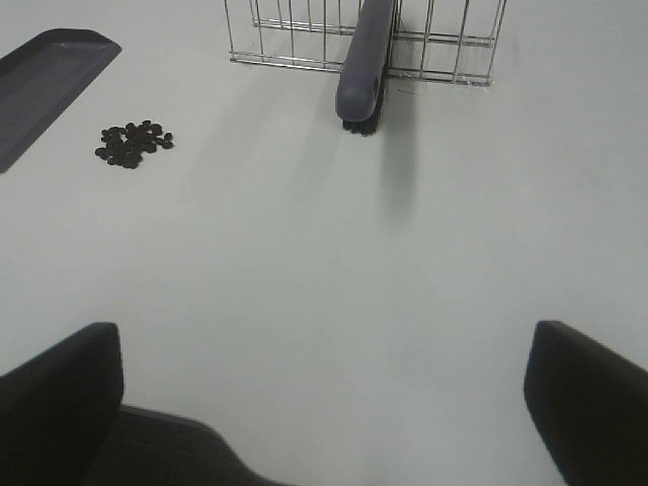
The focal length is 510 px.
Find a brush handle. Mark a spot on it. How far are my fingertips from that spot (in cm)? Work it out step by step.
Where the fingertips would meet: at (325, 357), depth ≈ 12.0 cm
Brush handle: at (358, 86), depth ≈ 34.3 cm
Forward = object depth - fingertip depth = 34.3 - 12.0 = 22.3 cm
Right of the fingertips ≈ 2.3 cm
Down from the fingertips ≈ -12.5 cm
Total distance = √(forward² + right² + down²) = √(22.3² + 2.3² + (-12.5)²) = 25.7 cm
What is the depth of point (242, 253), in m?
0.420
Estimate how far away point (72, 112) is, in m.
0.538
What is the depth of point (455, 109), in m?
0.536
